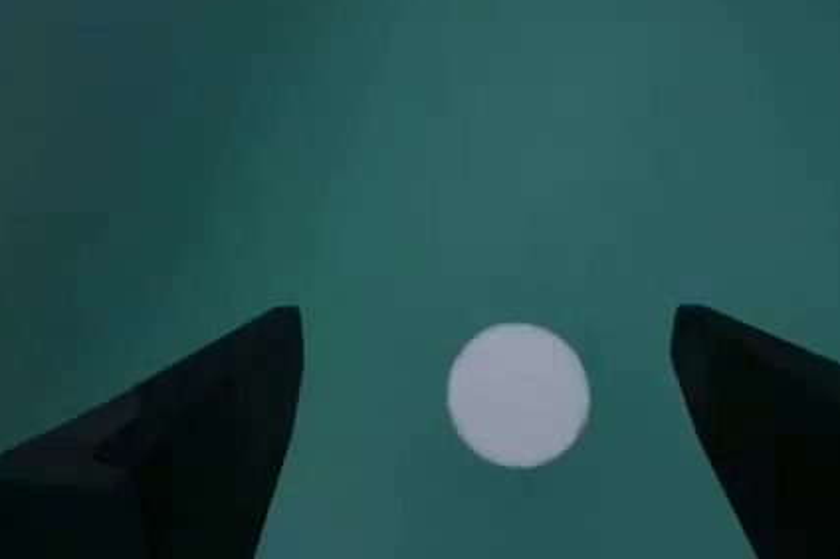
Q: Robot, how far are your fingertips from the small bottle at [520, 395]?
[a] 7 centimetres
[b] 3 centimetres
[c] 4 centimetres
[d] 11 centimetres
A: c
